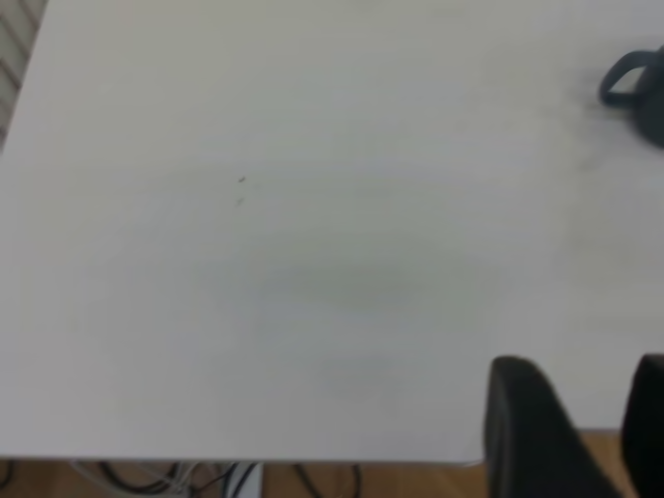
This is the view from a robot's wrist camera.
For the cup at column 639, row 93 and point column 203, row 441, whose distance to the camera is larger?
cup at column 639, row 93
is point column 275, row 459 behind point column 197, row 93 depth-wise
no
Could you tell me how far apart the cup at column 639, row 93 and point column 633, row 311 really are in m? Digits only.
0.200
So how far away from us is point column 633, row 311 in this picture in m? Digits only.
0.491
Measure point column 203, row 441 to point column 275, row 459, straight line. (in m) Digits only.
0.053
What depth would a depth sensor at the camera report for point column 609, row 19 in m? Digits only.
0.632
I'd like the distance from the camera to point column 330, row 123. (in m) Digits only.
0.583
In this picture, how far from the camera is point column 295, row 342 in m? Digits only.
0.487
